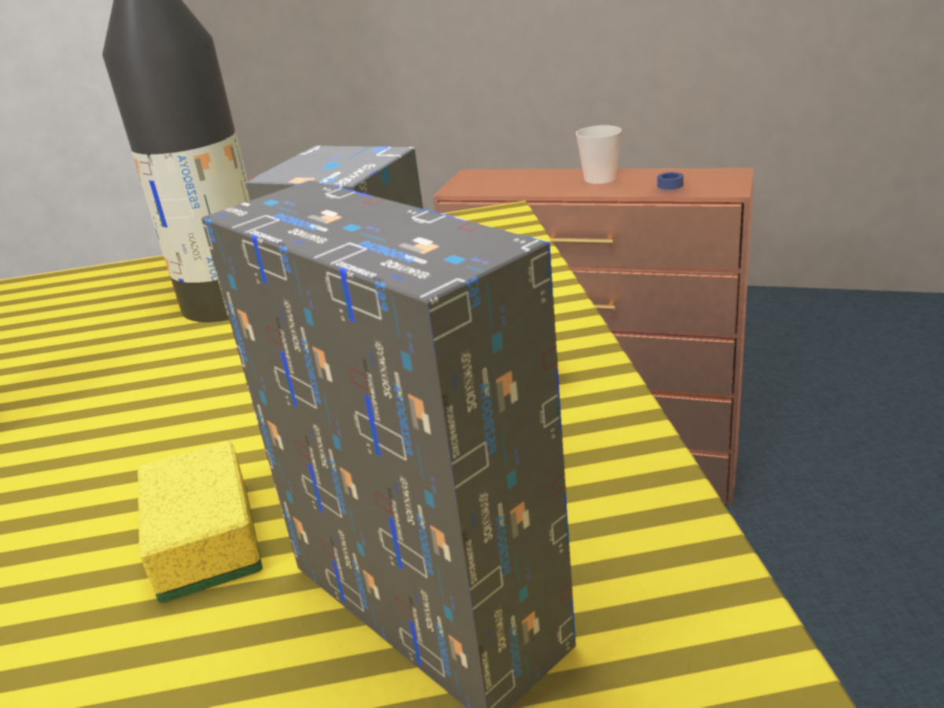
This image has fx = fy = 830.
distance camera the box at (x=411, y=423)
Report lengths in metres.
0.301 m.
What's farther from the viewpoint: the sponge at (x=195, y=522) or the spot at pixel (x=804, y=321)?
The spot at pixel (x=804, y=321).
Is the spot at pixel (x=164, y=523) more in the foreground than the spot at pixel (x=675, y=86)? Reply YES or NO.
YES.
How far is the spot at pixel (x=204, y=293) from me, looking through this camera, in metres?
0.743 m.
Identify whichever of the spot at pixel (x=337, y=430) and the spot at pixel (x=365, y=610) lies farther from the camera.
The spot at pixel (x=365, y=610).
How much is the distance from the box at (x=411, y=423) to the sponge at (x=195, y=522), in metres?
0.205 m.
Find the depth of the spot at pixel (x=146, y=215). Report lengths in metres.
1.641 m.
